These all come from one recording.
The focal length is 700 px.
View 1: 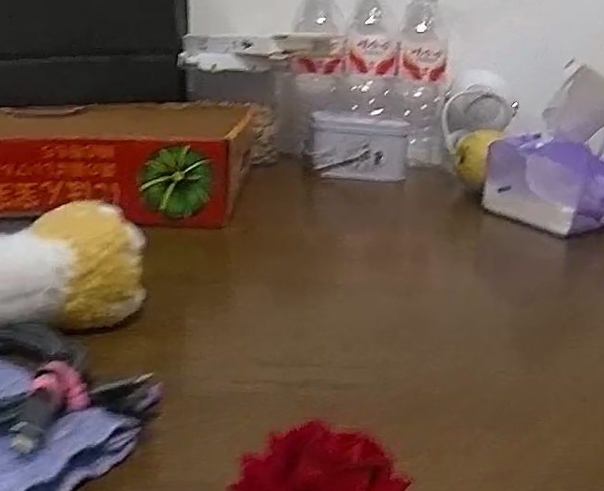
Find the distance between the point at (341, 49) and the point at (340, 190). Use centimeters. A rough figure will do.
21
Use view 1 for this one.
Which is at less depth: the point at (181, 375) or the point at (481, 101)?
point at (181, 375)
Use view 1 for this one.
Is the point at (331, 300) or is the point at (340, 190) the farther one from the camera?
point at (340, 190)
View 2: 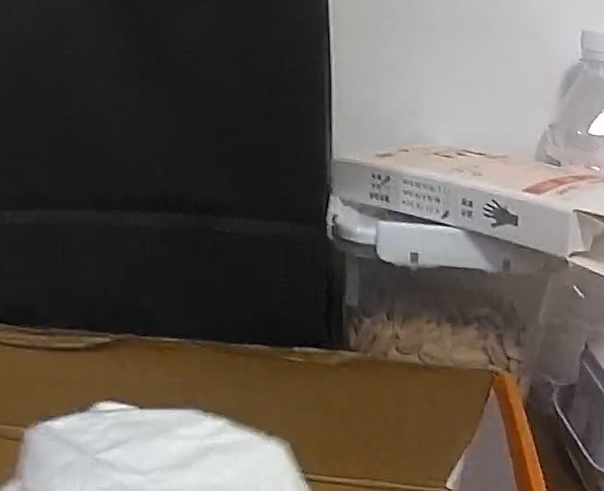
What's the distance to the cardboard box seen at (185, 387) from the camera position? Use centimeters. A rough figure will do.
33
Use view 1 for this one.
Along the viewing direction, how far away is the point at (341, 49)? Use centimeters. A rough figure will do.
81
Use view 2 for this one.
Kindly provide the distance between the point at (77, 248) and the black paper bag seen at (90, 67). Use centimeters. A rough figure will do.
9
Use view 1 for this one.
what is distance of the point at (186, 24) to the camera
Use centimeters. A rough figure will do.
79
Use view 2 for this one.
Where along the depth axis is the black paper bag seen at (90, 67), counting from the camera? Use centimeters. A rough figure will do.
31
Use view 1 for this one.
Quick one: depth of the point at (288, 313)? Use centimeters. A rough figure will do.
40
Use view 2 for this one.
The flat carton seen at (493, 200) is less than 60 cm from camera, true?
Yes.
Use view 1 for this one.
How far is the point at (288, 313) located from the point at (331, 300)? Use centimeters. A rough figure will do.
4
